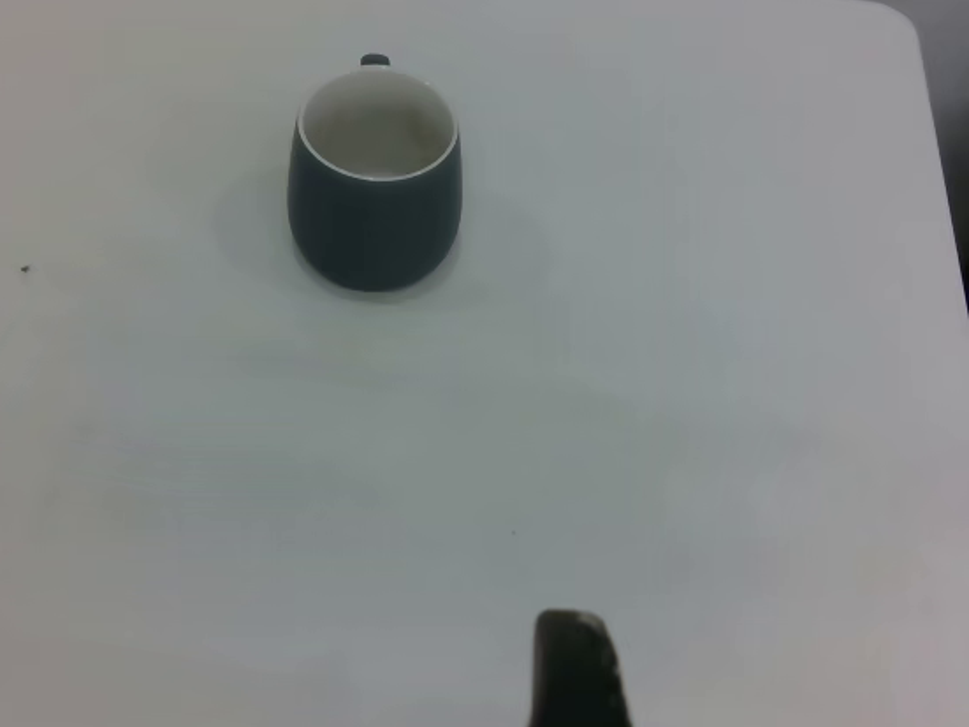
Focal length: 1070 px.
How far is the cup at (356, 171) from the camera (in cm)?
55.4
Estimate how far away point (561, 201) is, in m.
0.617
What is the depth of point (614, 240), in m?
0.603
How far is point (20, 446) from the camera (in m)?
0.522
